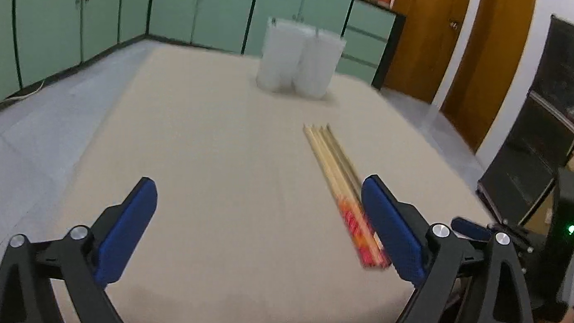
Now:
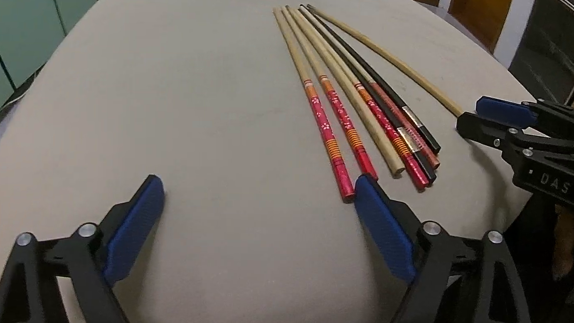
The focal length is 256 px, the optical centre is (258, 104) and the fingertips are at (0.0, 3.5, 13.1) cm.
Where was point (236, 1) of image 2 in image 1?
[273, 107]
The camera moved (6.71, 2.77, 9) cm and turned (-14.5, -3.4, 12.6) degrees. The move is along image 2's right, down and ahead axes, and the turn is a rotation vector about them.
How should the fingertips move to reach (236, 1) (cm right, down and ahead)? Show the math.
Match in image 1: (273, 107)
Lens distortion: small
With the camera's turn undone = (273, 107) rotated by (14.5, 3.4, -12.6) degrees = (282, 36)
Parallax in x = 282 - 236 = 46 px
Pixels from centre = 282 - 258 = 24 px
Depth = (focal length × move right - pixels from centre × move ahead) / parallax = (256 × 6.71 - 24 × 9) / 46 = (1717.76 - 216) / 46 = 1501.76 / 46 = 32.6 cm
Right of the camera ≈ -2.9 cm
Down from the camera ≈ -13.9 cm
From the fingertips = (right, down, depth) - fingertips = (-2.9, -13.9, 32.6) - (0.0, 3.5, 13.1) = (-2.9, -17.4, 19.5) cm
Is that point where the fingertips would close? no
